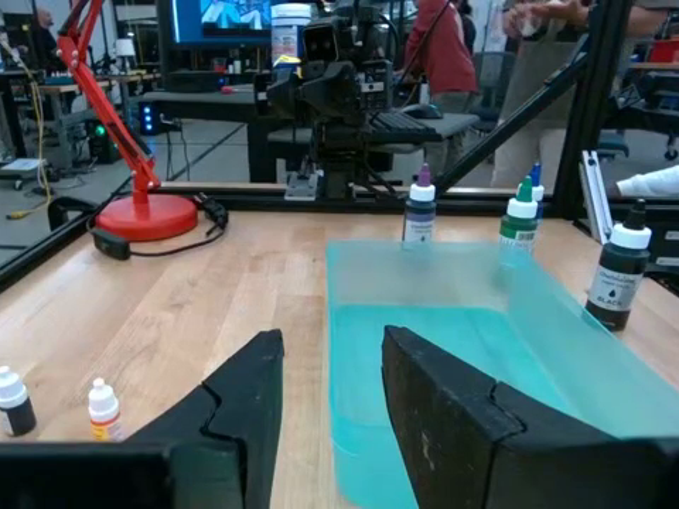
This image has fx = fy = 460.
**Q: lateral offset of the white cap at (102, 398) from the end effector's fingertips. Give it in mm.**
Left by 123 millimeters.

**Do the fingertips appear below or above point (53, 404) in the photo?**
Above.

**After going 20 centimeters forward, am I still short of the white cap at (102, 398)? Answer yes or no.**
No.

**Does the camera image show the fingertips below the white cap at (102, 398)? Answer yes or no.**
No.

